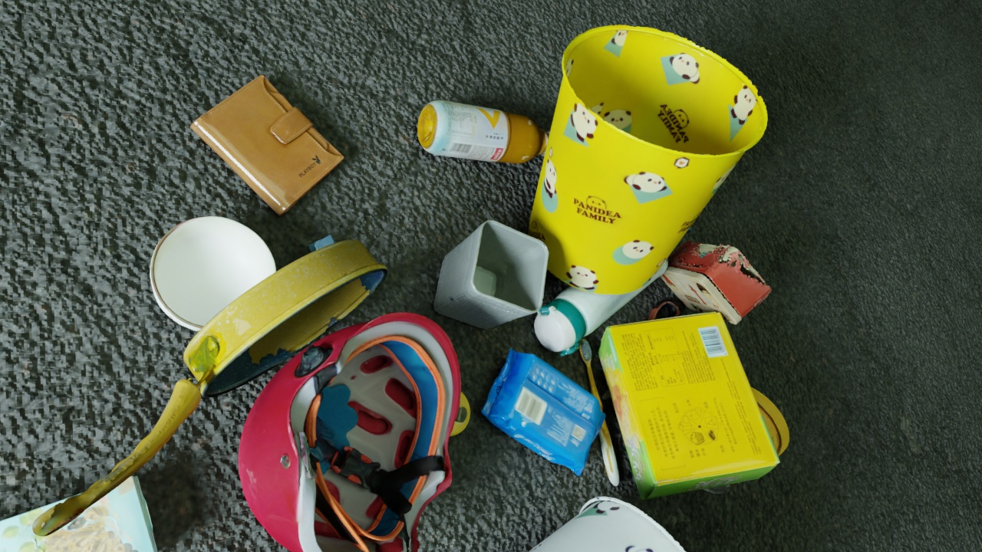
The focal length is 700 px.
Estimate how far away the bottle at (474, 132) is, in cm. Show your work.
Edges: (417, 124), (546, 142)
Actual span parallel to the image plane ≈ 17.0 cm
Apparent span = √((546 − 417)² + (142 − 124)²) = 130 px
Depth = focal length × actual span ÷ apparent span = 700 × 17.0 ÷ 130 = 91.5 cm
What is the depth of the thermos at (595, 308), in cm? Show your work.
Edges: (558, 352), (665, 261)
Actual span parallel to the image plane ≈ 18.6 cm
Apparent span = √((665 − 558)² + (352 − 261)²) = 140 px
Depth = focal length × actual span ÷ apparent span = 700 × 18.6 ÷ 140 = 93.0 cm
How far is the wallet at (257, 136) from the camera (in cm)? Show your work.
Edges: (224, 99), (313, 186)
Actual span parallel to the image plane ≈ 13.8 cm
Apparent span = √((313 − 224)² + (186 − 99)²) = 124 px
Depth = focal length × actual span ÷ apparent span = 700 × 13.8 ÷ 124 = 77.9 cm
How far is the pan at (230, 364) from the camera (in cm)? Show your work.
Edges: (33, 527), (384, 265)
Actual span parallel to the image plane ≈ 36.4 cm
Apparent span = √((384 − 33)² + (527 − 265)²) = 438 px
Depth = focal length × actual span ÷ apparent span = 700 × 36.4 ÷ 438 = 58.2 cm
